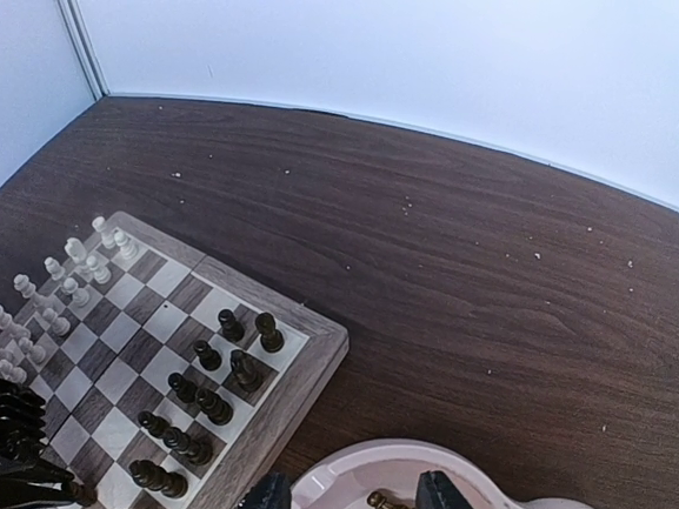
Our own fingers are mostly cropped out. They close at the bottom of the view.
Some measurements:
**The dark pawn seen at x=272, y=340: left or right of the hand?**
left

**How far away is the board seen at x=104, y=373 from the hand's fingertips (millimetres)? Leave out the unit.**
255

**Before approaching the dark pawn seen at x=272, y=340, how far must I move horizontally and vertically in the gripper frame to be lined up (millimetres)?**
left 53 and down 59

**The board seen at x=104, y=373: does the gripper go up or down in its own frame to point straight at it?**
down

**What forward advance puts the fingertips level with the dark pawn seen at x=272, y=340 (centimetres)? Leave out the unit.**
16.6

